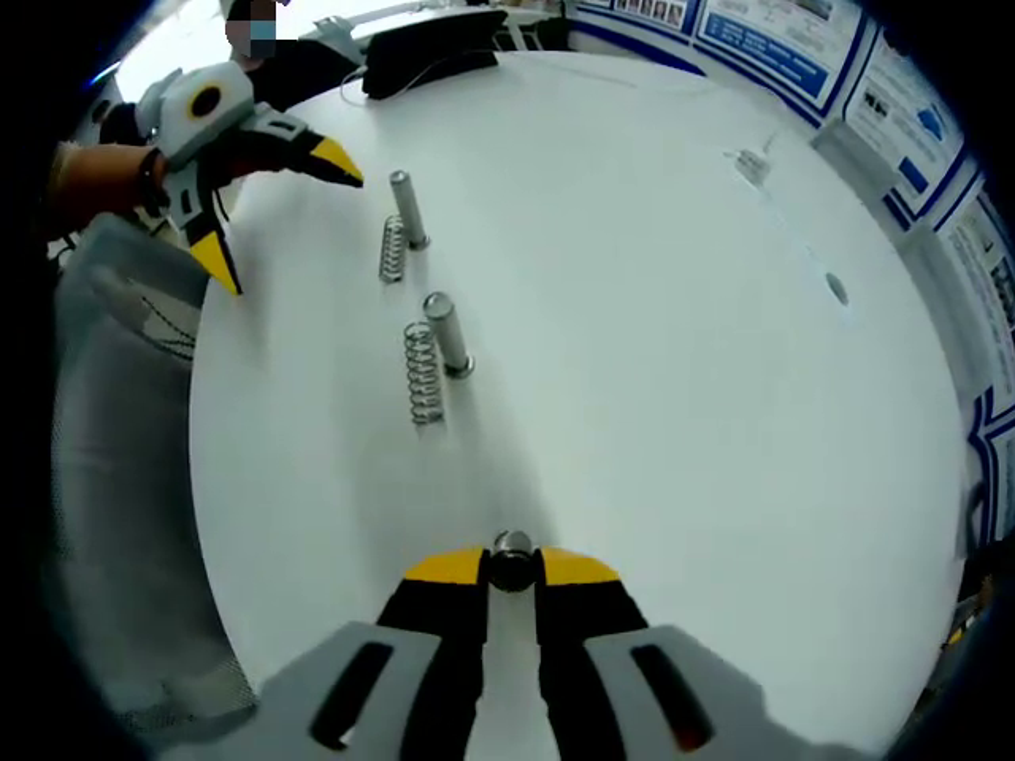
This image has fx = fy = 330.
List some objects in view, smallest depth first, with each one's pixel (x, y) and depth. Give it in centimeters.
- metal spring: [422, 362]; 17.3 cm
- metal spring: [392, 262]; 19.2 cm

